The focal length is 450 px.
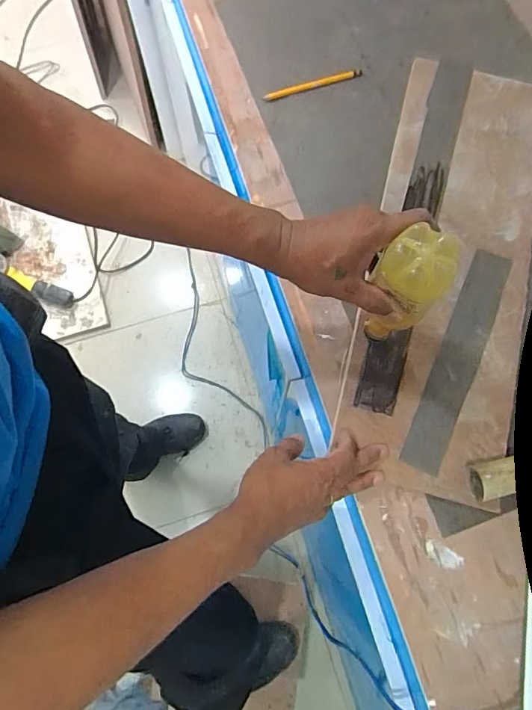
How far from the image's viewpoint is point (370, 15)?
2.308 ft

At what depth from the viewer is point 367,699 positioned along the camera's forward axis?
3.521 feet

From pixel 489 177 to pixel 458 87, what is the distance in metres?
0.135

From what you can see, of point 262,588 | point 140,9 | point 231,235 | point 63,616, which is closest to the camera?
point 63,616

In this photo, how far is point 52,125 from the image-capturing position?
30.9cm

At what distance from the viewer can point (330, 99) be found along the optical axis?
0.664 metres

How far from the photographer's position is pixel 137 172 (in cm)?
33.9

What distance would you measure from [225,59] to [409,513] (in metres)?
0.693

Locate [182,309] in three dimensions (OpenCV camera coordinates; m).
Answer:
(-0.267, -0.147, 1.449)

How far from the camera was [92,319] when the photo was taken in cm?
141.6

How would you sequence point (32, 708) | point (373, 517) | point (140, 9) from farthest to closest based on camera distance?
point (140, 9) > point (373, 517) > point (32, 708)

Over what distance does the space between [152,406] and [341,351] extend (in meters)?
0.924

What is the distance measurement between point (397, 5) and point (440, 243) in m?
0.583

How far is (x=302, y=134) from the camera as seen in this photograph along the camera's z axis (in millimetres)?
652

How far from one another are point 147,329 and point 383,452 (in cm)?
107.7

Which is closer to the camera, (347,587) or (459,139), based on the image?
(459,139)

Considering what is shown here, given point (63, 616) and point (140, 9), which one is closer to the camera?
point (63, 616)

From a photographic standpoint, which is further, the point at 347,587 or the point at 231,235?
the point at 347,587

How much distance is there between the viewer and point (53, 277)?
1.460 metres

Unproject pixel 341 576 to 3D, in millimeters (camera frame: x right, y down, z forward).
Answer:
(171, 504, 1029)

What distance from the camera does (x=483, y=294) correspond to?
55.8cm

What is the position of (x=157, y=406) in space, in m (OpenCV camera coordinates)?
(-0.327, 0.156, 1.362)

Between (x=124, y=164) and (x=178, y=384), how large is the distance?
1088 millimetres
